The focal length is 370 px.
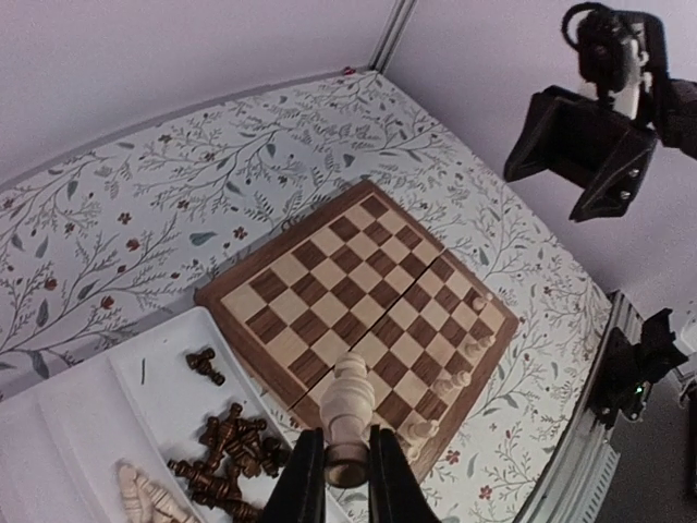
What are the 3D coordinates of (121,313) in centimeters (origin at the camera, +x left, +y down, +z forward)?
(22.6, 5.8, 32.6)

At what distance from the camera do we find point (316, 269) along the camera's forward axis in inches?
15.74

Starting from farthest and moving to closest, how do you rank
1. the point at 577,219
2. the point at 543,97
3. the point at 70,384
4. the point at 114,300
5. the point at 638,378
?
the point at 638,378 → the point at 114,300 → the point at 70,384 → the point at 543,97 → the point at 577,219

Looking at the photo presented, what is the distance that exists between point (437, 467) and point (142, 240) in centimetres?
40.7

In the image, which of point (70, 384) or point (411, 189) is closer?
point (70, 384)

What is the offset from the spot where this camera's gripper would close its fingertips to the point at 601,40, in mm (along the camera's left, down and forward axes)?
(-159, -186, 73)

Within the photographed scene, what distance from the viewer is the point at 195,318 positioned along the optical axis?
329 millimetres

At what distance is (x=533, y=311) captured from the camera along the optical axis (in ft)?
1.672

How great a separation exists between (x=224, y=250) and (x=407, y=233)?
0.745 feet

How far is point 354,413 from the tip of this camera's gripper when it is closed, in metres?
0.011

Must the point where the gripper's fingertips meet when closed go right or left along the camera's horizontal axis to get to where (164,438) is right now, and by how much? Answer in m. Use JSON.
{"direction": "left", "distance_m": 0.162}

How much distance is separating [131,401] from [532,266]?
0.588m

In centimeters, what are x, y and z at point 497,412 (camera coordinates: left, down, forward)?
(-18.5, 19.0, 40.0)

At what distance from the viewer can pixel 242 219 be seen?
433 millimetres

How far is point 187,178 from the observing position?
17.34 inches

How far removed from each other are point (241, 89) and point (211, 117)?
113mm

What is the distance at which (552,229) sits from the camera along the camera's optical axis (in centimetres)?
68.0

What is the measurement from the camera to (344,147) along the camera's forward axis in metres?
0.566

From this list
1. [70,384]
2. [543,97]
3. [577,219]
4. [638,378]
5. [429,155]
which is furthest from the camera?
[429,155]

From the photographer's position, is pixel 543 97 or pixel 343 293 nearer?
pixel 543 97

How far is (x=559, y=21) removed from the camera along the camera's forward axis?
0.488 m

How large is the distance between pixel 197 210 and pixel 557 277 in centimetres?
57.3

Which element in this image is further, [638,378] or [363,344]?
[638,378]

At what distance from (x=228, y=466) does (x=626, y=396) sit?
59.3cm

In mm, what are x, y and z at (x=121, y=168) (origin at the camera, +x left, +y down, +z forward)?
(291, -114, 414)

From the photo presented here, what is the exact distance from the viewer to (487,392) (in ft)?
1.347

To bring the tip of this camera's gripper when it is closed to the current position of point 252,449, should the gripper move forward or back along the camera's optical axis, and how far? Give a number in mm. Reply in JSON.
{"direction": "forward", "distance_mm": 198}
